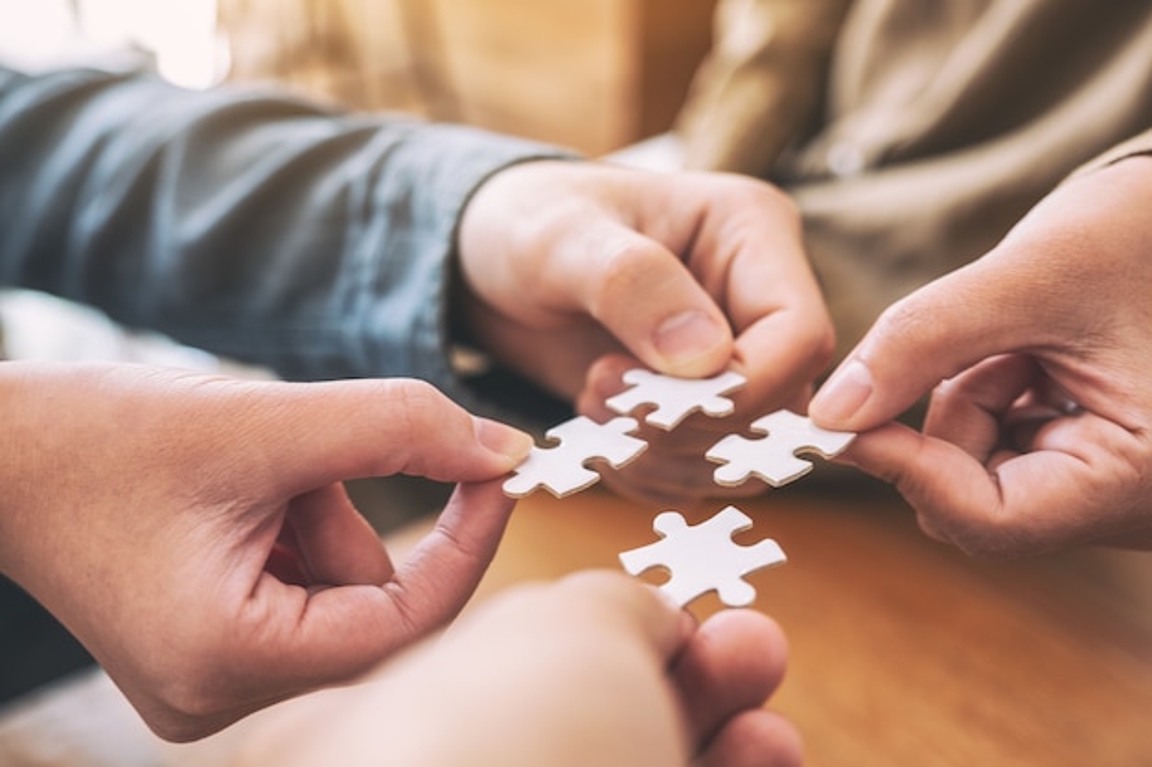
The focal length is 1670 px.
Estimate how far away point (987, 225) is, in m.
0.428
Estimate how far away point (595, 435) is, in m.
0.342
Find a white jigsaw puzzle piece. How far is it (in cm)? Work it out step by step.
Pixel: (705, 558)
Edge pixels: (621, 554), (786, 560)
Span in pixels = sqrt((786 - 621)**2 + (560 - 554)**2) = 165 px
Physical span ~ 3.1 cm
Distance from the camera = focal length * physical span / span in pixels = 1670 * 3.1 / 165 = 31.4 cm
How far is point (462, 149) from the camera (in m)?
0.442
